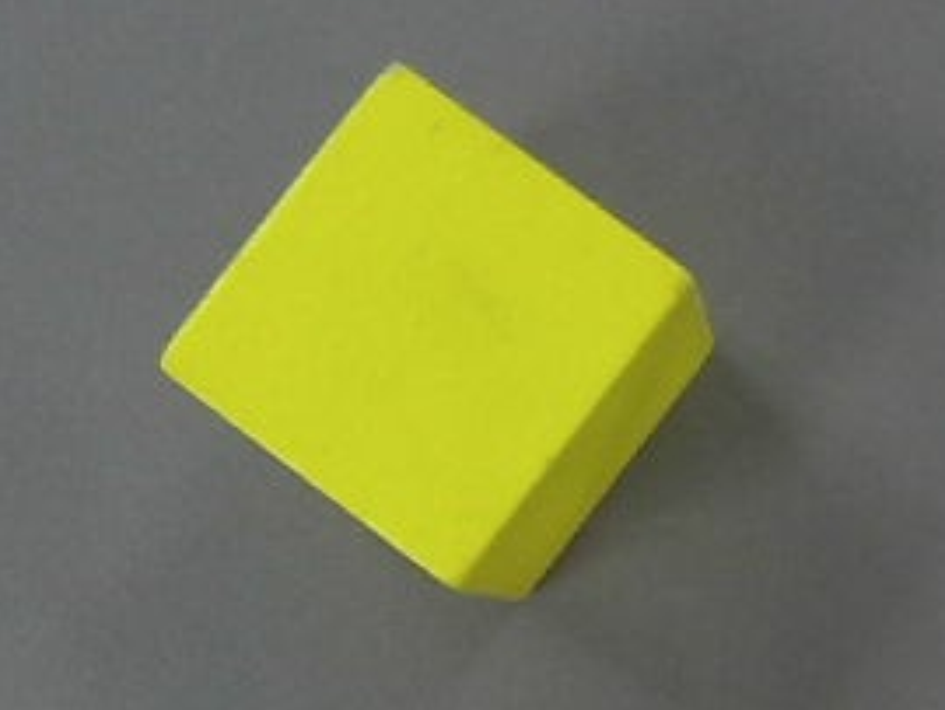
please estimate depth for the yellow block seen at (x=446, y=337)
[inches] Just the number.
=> 8.3
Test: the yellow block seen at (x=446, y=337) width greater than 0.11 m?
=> No.
